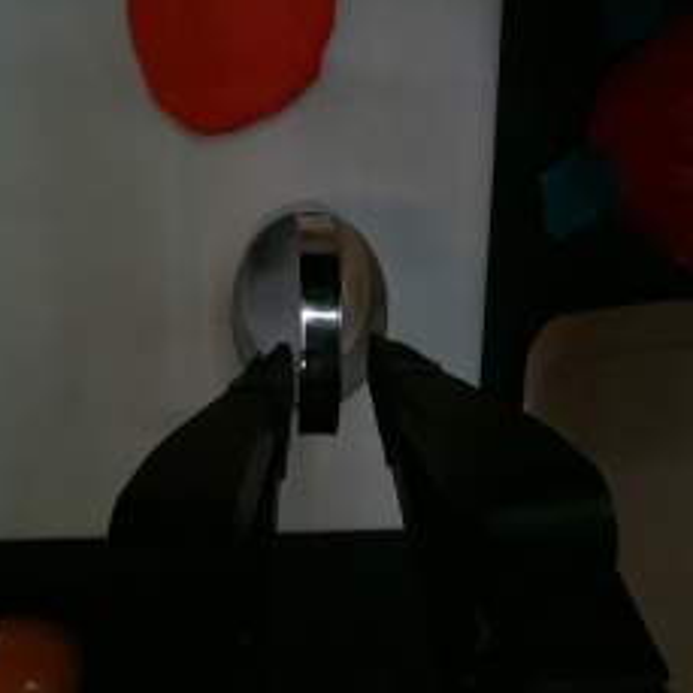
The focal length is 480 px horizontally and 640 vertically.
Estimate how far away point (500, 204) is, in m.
0.20
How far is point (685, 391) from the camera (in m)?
0.21
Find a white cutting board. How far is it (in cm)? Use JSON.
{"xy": [40, 282], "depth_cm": 19.1}
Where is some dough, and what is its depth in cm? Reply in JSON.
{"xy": [234, 28], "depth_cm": 17.7}
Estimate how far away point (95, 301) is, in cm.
19.3
